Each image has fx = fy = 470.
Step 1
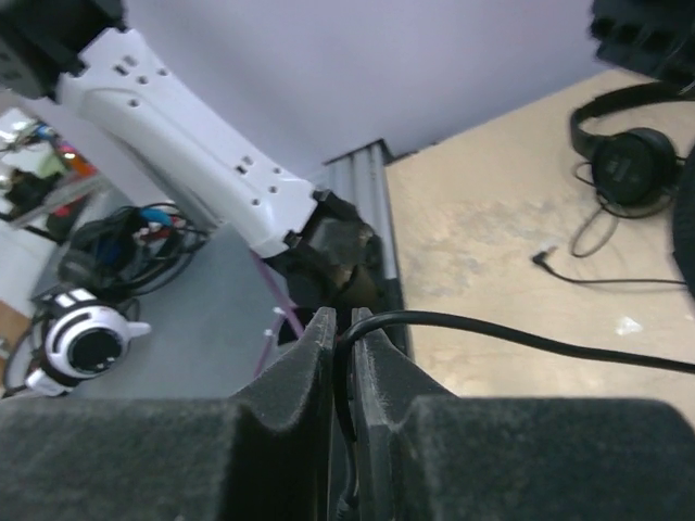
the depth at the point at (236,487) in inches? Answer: 1.4 inches
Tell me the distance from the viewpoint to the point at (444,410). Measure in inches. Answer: 1.3 inches
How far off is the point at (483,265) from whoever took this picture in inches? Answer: 18.8 inches
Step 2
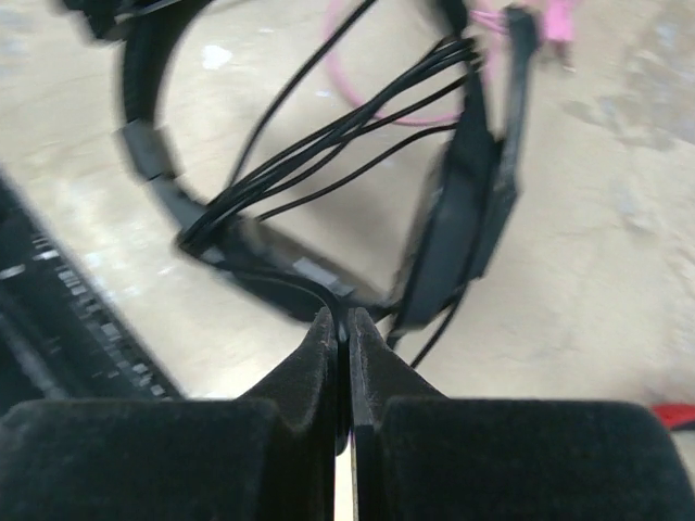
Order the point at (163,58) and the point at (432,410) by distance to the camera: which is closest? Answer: the point at (432,410)
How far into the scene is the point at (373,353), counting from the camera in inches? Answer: 4.0 inches
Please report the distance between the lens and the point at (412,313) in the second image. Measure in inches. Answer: 7.9 inches
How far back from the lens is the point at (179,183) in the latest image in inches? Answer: 8.6 inches
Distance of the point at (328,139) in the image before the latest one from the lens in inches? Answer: 27.3 inches
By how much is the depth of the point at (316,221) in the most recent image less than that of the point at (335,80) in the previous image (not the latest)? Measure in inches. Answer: 10.7 inches
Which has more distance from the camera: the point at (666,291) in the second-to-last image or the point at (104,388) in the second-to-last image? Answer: the point at (104,388) in the second-to-last image
